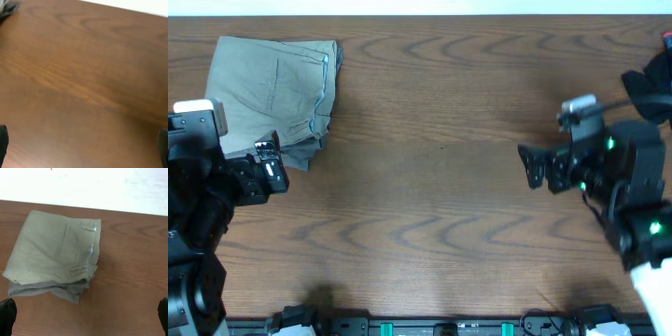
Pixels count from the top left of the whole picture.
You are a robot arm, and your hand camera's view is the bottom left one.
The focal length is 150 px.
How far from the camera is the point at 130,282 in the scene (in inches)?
19.92

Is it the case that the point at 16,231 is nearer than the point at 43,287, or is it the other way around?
the point at 43,287

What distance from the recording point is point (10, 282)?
0.47 m

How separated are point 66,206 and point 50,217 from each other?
0.16 m

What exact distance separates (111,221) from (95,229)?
141mm

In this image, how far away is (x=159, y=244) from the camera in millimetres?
594

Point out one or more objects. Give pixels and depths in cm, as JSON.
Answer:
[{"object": "khaki-green trousers", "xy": [56, 252], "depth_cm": 50.6}]

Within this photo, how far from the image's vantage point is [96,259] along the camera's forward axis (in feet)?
1.67

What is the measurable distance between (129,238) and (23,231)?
1.306ft

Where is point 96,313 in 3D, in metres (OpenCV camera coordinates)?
(0.038, 0.185, 0.451)

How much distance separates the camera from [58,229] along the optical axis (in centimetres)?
54.5

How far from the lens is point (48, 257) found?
47.7 centimetres

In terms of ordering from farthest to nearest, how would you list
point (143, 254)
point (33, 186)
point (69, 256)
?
point (33, 186)
point (143, 254)
point (69, 256)

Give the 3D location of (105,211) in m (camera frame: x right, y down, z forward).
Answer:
(0.097, -0.186, 0.687)

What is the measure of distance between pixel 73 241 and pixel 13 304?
0.44 meters

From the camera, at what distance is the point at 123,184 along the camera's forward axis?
0.58 m

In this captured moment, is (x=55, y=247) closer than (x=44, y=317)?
No

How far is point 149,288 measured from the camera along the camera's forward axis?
0.50m
